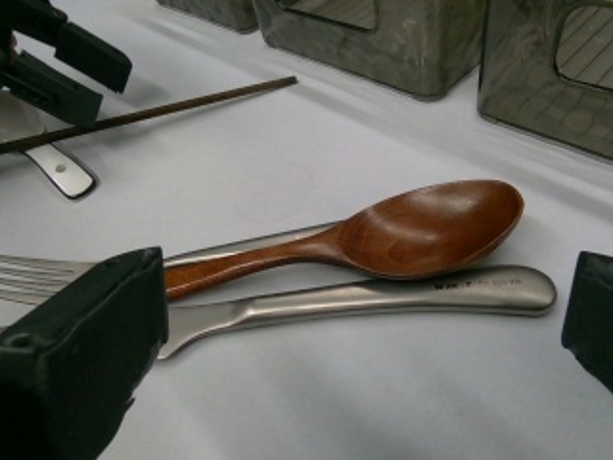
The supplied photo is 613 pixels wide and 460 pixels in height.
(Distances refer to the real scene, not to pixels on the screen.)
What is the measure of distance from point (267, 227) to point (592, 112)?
0.459 ft

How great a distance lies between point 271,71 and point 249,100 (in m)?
0.03

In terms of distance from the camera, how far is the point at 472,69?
0.732 ft

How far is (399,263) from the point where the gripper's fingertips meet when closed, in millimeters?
37

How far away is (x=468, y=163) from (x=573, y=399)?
10.3cm

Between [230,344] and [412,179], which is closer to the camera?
[230,344]

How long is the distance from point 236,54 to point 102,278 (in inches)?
10.38

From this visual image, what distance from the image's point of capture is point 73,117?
229mm

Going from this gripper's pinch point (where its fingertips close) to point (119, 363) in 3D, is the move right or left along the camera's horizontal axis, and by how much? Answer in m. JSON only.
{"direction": "left", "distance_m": 0.044}

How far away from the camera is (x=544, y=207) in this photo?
15.9 cm

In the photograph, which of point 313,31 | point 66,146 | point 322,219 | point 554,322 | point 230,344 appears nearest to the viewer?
point 554,322

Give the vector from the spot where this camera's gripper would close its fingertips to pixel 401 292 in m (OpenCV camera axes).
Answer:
(0.020, 0.015, 0.033)

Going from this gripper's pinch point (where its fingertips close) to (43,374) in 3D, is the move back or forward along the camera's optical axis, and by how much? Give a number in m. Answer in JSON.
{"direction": "back", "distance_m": 0.058}

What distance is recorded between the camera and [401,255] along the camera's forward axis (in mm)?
144

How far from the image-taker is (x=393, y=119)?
213 millimetres

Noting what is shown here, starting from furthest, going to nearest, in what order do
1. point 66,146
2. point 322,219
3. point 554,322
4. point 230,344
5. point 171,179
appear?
point 66,146, point 171,179, point 322,219, point 230,344, point 554,322

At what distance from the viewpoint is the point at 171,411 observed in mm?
142

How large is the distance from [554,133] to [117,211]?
21.1cm

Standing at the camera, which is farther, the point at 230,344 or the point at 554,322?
the point at 230,344

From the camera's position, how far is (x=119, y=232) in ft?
0.68

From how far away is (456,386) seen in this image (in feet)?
0.41

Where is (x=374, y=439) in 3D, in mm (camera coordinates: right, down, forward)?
(20, 62, 122)

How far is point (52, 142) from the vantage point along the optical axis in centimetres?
25.7

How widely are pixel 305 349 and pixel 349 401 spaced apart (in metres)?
0.02

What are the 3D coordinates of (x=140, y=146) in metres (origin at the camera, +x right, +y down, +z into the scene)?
(-0.098, -0.050, 0.251)

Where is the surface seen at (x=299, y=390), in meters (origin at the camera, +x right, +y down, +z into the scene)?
(-0.002, 0.053, 0.137)

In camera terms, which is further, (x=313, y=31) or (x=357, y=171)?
(x=313, y=31)
